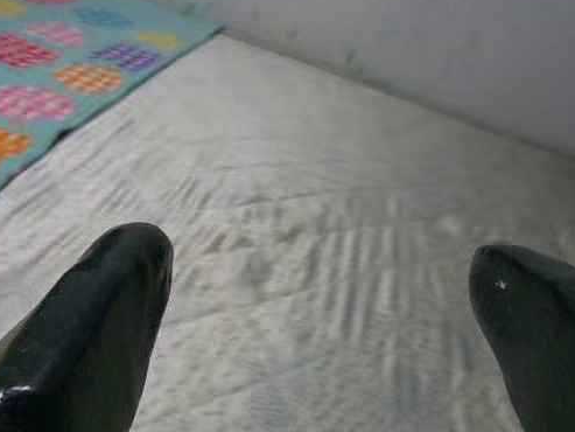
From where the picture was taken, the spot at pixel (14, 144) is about 68.1 centimetres away.
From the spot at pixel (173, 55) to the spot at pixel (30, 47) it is 30.1 centimetres.
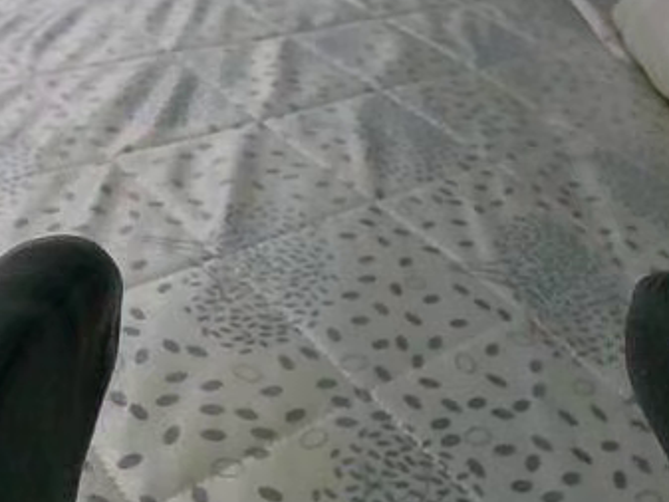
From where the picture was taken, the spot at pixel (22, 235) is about 36.8 centimetres away.
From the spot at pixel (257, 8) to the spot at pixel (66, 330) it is 57.5 centimetres.
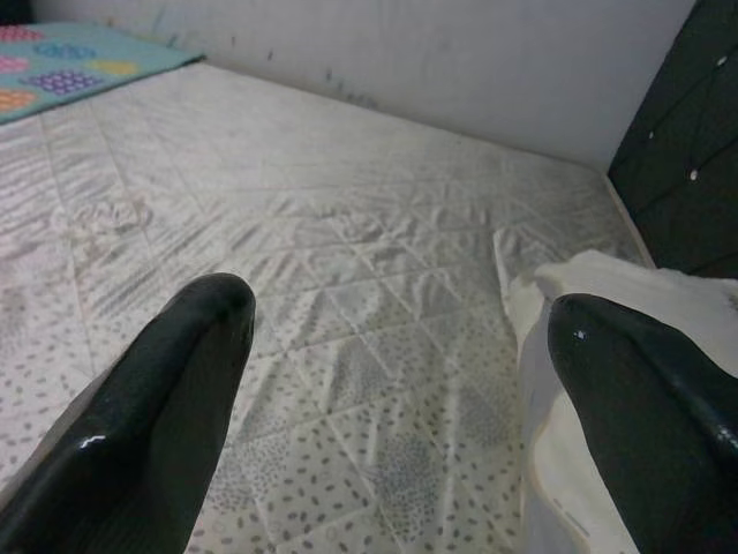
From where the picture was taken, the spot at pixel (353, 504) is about 42.3 centimetres away.
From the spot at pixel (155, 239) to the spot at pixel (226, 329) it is 65.7 centimetres.
